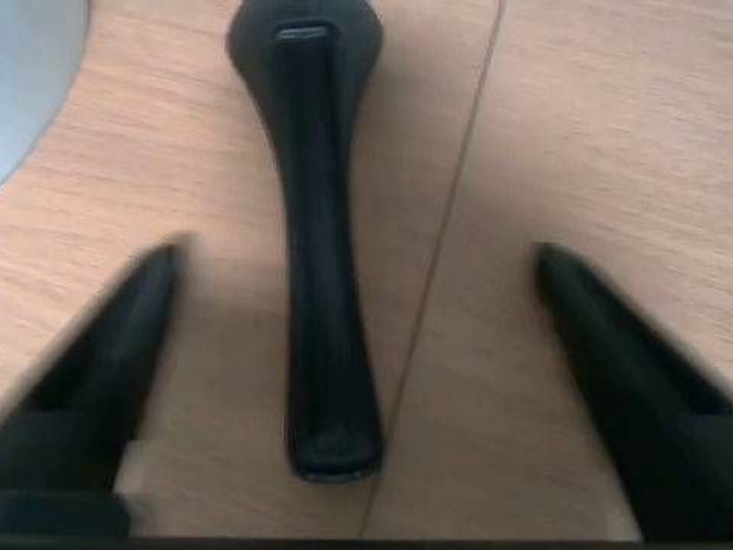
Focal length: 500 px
distance camera the spot at x=374, y=410
(Unit: cm) Answer in JSON. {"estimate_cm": 12.6}
Depth estimate for the spot at x=142, y=185, please. (Unit: cm) Answer in JSON. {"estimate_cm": 14.1}
What is the depth value of the spot at x=217, y=410? (Unit: cm) Answer in JSON. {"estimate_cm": 12.8}
How far is the spot at x=446, y=310 from me, looking through this camera? (Unit: cm) Answer in JSON. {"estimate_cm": 13.8}
Camera-to-spot at x=34, y=297 range? (Unit: cm) Answer in JSON. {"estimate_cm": 13.2}
